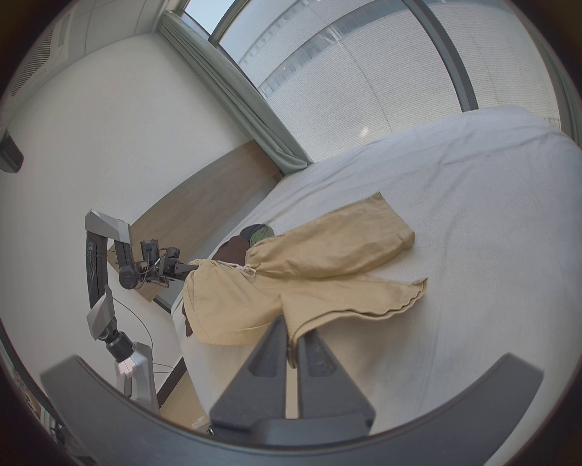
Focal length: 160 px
the surface at (333,123) depth from viewpoint: 1063 millimeters.
the surface at (377,242) z-depth: 265 millimeters.
the surface at (232,159) depth value: 1176 millimeters.
greater camera distance (the surface at (219,258), the surface at (386,251)): The surface at (219,258).
greater camera distance (the surface at (374,273), the surface at (283,195)): The surface at (283,195).
